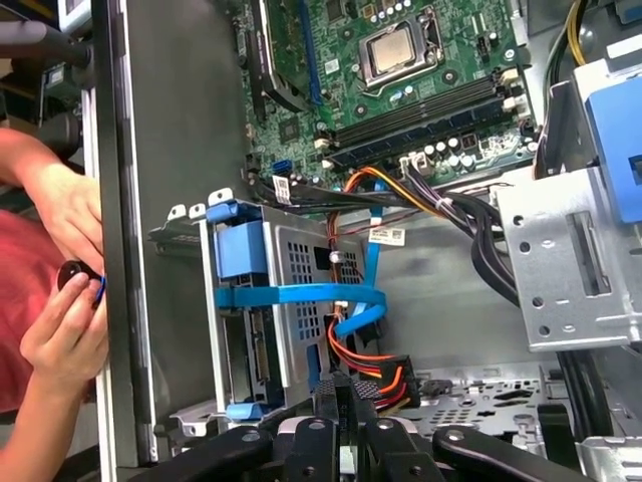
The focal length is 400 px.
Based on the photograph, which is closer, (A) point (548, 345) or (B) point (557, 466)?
(B) point (557, 466)

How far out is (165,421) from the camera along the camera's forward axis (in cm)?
22.1

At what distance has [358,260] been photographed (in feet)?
1.029

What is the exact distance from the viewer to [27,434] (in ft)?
1.711

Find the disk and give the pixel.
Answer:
[248, 351]

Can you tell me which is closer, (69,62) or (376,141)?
(376,141)

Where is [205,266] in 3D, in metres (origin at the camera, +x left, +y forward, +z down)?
(0.065, 0.226, 0.011)

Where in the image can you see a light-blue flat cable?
(302, 295)

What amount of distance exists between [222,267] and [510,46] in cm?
26.0

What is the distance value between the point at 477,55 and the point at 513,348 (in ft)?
0.727

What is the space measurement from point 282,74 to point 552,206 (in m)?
0.238

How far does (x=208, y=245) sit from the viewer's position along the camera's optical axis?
0.743 feet

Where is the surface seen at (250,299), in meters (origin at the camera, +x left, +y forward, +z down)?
(0.030, 0.172, 0.023)

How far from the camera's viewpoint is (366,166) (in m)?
0.324

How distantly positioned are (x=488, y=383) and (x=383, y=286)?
0.108 metres

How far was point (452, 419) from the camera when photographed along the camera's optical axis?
0.707 feet

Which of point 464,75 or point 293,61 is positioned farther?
point 293,61

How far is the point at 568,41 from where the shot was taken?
10.42 inches

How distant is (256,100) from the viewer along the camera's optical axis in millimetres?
390
